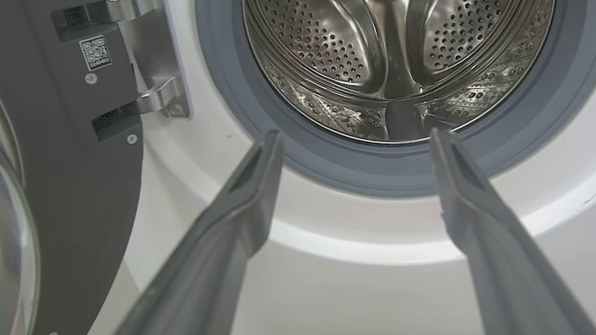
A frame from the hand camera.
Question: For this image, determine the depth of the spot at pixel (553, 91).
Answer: approx. 29.9 centimetres

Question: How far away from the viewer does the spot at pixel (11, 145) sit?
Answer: approx. 25.3 centimetres

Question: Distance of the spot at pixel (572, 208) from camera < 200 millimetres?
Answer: no

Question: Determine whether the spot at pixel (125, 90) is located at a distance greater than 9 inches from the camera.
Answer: yes

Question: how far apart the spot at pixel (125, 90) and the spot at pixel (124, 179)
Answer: approx. 7.1 centimetres

